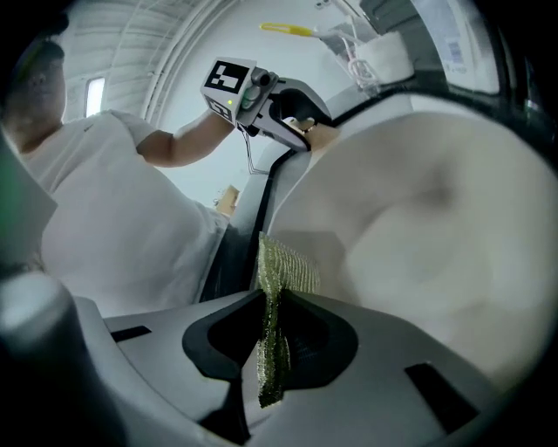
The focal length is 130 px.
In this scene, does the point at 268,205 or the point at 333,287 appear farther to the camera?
the point at 268,205

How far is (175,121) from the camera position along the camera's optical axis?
1705 millimetres

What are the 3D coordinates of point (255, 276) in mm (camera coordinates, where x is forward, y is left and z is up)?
(131, 22, -55)

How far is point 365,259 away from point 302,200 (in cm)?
11.3

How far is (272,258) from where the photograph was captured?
116mm

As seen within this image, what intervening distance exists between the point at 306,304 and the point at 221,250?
6.31 inches

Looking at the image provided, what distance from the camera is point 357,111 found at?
0.177m

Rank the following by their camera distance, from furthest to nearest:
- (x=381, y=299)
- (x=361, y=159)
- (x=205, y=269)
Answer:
1. (x=205, y=269)
2. (x=361, y=159)
3. (x=381, y=299)

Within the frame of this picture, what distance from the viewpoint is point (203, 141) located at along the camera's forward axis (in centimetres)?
27.6

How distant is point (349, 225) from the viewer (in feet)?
0.561

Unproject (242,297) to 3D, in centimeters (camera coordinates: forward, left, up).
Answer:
(8.7, 2.5, -5.4)

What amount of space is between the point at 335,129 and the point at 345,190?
0.320 ft

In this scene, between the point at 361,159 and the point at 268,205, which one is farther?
the point at 268,205

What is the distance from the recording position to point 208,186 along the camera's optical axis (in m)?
2.464

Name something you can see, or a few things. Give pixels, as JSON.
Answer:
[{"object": "green mesh scrubber", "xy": [279, 279]}]

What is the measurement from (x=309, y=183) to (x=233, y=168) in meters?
2.382

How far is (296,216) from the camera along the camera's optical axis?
166 millimetres

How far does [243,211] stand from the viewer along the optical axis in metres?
0.224
